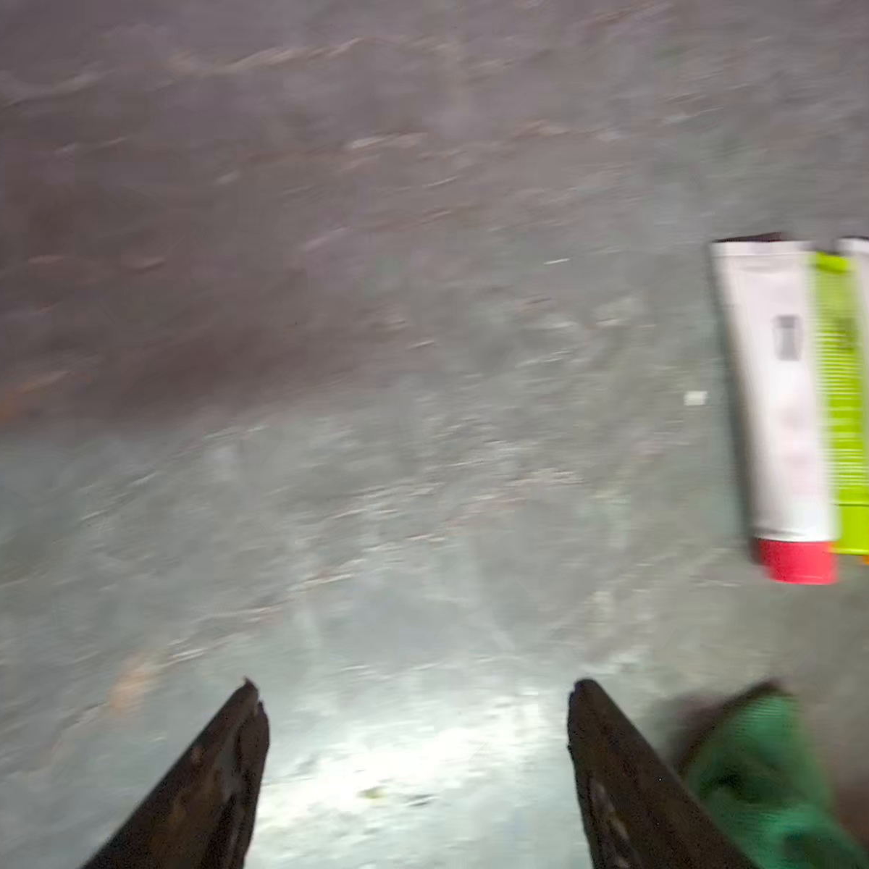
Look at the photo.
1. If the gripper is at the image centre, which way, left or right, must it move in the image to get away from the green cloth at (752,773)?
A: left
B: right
A
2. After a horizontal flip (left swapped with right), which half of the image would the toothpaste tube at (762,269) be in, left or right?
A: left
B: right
A
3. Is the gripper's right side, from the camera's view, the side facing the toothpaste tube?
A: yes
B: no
A
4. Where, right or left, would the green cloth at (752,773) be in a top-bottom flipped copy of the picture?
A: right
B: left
A
